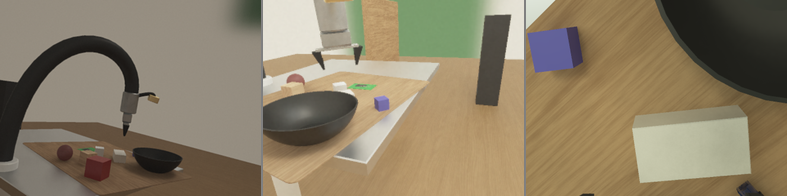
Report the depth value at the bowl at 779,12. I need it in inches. 8.8
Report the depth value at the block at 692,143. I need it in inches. 8.8
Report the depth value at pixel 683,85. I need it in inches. 9.6
